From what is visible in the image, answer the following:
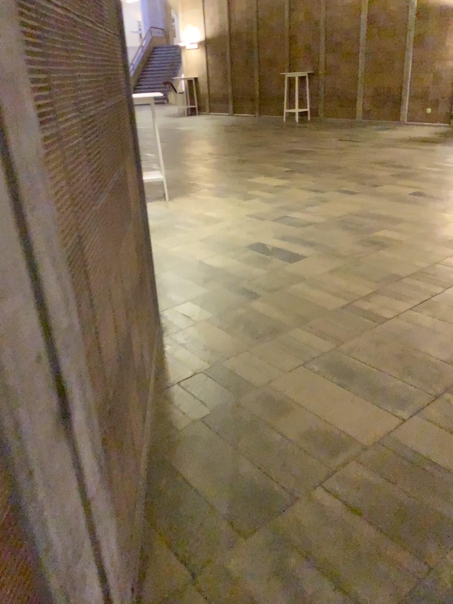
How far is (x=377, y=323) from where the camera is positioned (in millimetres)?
2965

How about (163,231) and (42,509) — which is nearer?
(42,509)

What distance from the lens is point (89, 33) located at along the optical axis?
164cm

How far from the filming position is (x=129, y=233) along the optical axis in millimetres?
2178

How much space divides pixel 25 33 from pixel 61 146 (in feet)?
0.76

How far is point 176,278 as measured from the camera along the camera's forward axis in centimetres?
373

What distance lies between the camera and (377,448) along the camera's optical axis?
6.60ft

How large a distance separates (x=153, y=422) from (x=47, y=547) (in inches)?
53.2

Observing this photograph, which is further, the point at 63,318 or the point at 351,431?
the point at 351,431

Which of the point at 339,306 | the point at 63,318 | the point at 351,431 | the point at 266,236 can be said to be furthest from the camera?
the point at 266,236

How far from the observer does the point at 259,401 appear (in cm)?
234

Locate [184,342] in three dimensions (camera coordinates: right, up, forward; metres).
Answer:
(-0.24, -0.27, 2.88)

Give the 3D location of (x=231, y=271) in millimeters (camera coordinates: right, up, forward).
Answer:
(44, 183, 3809)

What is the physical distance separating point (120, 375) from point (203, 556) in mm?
643

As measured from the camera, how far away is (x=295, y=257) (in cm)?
401

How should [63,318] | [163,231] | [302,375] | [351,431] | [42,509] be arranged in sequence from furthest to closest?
1. [163,231]
2. [302,375]
3. [351,431]
4. [63,318]
5. [42,509]

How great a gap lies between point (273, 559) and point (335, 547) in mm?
204

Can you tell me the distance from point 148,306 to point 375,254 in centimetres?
228

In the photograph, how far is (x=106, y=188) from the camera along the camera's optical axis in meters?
1.80

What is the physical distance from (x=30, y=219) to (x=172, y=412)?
161 centimetres

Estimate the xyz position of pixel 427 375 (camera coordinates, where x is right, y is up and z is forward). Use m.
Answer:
(0.99, -0.39, 2.45)

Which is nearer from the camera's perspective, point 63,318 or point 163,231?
point 63,318

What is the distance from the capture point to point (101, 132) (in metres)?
1.75
